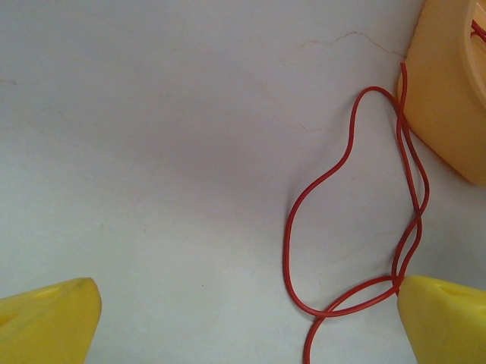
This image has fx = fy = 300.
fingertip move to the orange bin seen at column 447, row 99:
right 6 in, up 1 in, forward 6 in
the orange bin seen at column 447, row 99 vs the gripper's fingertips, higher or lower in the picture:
higher
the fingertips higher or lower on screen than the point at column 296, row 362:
higher
